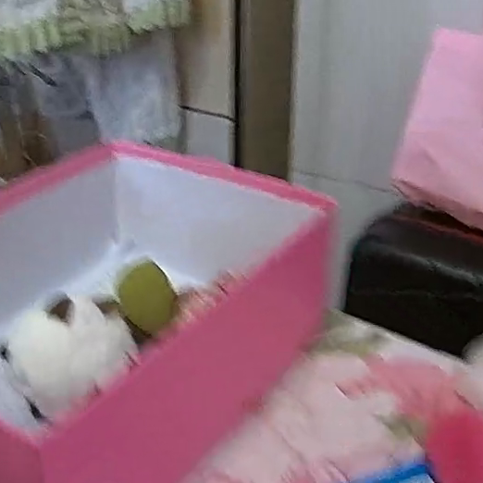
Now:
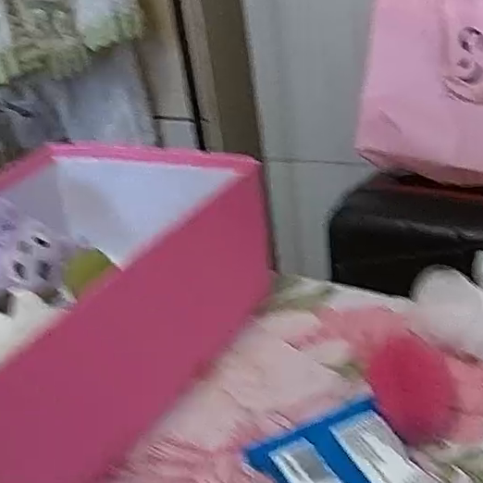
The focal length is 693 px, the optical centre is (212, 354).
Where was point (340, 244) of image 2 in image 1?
[360, 271]
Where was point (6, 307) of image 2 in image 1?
[65, 315]
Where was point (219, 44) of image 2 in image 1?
[260, 46]
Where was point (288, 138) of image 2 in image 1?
[319, 152]
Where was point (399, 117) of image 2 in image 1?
[439, 156]
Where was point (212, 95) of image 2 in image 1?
[245, 95]
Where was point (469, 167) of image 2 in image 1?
out of view
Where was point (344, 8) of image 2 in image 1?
[399, 35]
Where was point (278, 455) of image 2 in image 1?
out of view
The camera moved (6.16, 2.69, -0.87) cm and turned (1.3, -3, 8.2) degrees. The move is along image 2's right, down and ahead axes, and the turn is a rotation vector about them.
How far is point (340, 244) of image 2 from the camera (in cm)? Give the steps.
Match in image 1: (360, 271)
Lens distortion: small
Corrected for the turn = (360, 271) rotated by (-1.3, 3, -8.2) degrees = (385, 263)
Disparity in x = 385 - 340 = 45 px
Pixels from centre = 385 - 212 = 173 px
Depth = (focal length * move right - pixels from centre * move ahead) / disparity = (693 * 6.16 - 173 * (-0.87)) / 45 = (4268.88 - (-150.51)) / 45 = 4419.39 / 45 = 98.2 cm
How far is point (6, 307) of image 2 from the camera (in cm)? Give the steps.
Match in image 1: (65, 315)
Lens distortion: too large to triangulate
Depth by eye: about 41.8 cm
